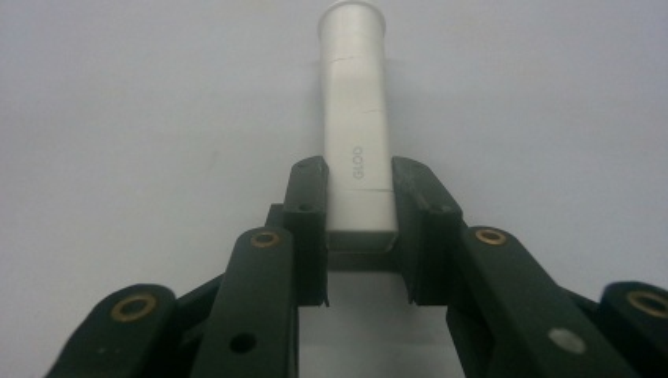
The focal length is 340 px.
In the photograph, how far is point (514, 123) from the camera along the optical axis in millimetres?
126

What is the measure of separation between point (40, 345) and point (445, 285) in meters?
0.113

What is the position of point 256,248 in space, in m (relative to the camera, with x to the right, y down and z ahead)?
(-0.015, 0.012, 0.067)

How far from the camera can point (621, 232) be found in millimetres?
104

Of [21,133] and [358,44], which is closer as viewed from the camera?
[358,44]

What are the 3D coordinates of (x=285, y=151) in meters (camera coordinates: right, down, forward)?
(-0.017, -0.013, 0.125)

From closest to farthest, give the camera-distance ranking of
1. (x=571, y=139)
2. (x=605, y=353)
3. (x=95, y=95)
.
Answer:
(x=605, y=353), (x=571, y=139), (x=95, y=95)

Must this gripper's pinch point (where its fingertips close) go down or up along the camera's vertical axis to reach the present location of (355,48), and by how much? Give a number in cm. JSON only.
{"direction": "up", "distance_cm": 4.8}

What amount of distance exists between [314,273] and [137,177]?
87 mm

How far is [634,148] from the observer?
0.385 feet

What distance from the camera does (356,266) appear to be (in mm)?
98

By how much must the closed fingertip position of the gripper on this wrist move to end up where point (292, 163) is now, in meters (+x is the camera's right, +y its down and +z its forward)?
(-0.024, -0.016, 0.010)

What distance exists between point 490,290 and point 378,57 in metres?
0.073

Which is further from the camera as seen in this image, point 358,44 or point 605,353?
point 358,44

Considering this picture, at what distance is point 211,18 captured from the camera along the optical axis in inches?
6.54

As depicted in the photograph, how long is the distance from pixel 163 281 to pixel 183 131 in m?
0.058

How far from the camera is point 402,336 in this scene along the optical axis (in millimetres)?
93

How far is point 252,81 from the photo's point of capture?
144 mm

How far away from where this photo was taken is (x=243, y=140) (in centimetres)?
12.9

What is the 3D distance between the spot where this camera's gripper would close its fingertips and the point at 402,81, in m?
0.060

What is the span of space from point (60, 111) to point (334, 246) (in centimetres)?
13.3

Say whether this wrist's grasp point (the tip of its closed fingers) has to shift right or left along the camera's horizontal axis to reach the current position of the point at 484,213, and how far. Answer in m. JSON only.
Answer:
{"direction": "right", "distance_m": 0.039}

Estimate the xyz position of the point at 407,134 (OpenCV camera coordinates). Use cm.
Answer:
(2.7, -2.0, 12.6)

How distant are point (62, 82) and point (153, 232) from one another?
0.307ft

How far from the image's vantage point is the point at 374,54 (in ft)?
0.333

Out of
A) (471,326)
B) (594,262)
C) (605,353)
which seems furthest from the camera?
(594,262)
